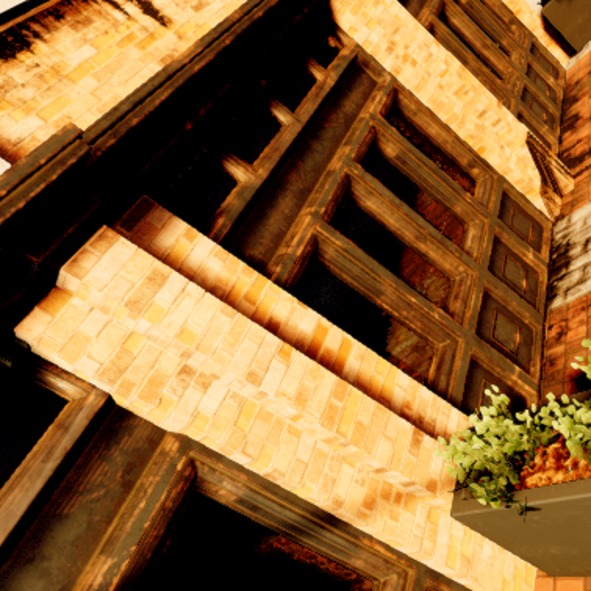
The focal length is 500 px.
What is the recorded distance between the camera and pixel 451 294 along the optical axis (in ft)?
13.0

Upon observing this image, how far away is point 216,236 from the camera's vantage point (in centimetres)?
301

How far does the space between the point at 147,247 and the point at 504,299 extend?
2.97 meters

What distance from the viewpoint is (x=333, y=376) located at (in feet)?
8.58

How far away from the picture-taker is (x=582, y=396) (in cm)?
220

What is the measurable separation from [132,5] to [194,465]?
277 centimetres

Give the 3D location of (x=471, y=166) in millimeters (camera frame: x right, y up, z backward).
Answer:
(1811, 1318, -4928)

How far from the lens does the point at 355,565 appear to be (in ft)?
8.67

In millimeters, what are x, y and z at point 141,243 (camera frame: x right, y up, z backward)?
(-738, 256, -2630)

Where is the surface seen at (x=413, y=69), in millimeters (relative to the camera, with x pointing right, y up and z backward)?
(1151, 2162, -4722)

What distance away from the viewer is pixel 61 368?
2.35 meters

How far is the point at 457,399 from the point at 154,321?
2114 millimetres

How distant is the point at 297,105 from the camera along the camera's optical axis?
3.95m

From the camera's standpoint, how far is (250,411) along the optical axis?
8.20 ft

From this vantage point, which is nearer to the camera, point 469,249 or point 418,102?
point 469,249

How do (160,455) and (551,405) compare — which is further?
(160,455)

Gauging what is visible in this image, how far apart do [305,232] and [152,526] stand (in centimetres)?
192

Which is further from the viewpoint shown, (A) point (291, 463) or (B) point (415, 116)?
(B) point (415, 116)

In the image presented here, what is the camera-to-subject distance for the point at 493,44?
6.33 metres

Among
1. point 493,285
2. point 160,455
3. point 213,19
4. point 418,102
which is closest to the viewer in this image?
point 160,455

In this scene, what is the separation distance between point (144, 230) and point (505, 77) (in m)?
5.75

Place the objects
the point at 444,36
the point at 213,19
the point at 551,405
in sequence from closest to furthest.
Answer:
the point at 551,405 → the point at 213,19 → the point at 444,36

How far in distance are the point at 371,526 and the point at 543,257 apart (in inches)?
138
